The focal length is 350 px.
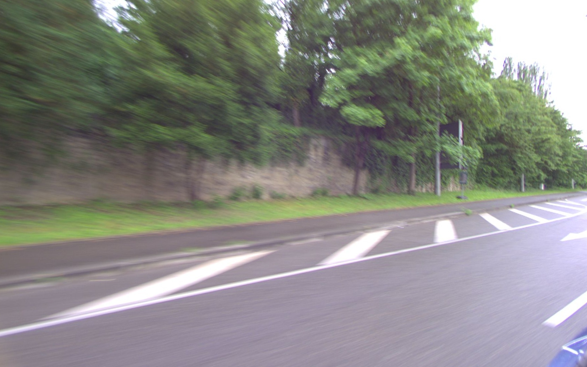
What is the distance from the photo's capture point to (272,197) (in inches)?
664

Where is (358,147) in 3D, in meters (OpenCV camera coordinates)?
(3.73, -1.95, 19.56)

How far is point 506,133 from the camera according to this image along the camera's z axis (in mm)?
35321

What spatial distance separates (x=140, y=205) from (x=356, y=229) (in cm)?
728

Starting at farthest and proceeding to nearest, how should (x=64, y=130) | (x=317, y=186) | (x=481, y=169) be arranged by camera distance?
(x=481, y=169) > (x=317, y=186) > (x=64, y=130)

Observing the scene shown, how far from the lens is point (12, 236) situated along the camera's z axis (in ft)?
23.0

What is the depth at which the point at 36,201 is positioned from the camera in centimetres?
1084

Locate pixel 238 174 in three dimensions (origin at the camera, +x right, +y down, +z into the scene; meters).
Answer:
(-2.49, -0.37, 15.83)

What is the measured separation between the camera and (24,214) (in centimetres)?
915

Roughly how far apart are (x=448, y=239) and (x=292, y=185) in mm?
10231

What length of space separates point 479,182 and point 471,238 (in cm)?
3103

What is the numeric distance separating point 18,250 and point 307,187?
13.9m

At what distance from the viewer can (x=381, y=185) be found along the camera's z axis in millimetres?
23164

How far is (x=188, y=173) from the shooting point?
46.6 feet

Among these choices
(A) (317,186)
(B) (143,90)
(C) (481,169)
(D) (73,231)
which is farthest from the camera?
(C) (481,169)

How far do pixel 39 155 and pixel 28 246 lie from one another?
5505 millimetres

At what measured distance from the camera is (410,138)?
77.0 feet

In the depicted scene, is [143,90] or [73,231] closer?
[73,231]

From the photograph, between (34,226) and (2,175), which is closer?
(34,226)

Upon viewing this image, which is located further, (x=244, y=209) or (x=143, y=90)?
(x=244, y=209)

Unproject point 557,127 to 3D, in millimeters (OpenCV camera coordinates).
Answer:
(32476, -6575, 41954)

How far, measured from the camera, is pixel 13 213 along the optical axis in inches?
359

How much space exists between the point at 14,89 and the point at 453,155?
2116 cm
